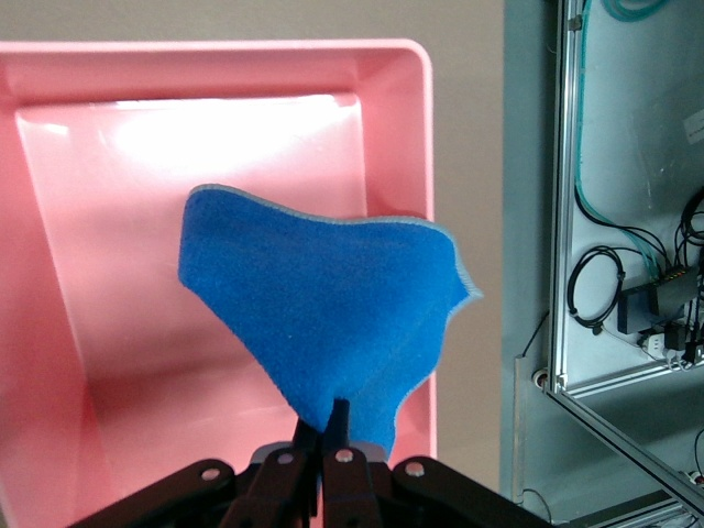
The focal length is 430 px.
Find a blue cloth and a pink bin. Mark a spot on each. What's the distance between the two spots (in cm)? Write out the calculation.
Blue cloth: at (343, 305), depth ~ 17.3 cm
Pink bin: at (128, 385), depth ~ 31.8 cm
Difference across the image ~ 18.2 cm
Depth difference = 31.8 - 17.3 = 14.5 cm
Total distance = sqrt(difference across the image**2 + depth difference**2) = sqrt(18.2**2 + 14.5**2) = 23.3 cm
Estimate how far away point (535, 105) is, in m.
1.13
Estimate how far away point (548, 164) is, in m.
1.19
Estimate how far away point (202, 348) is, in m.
0.32
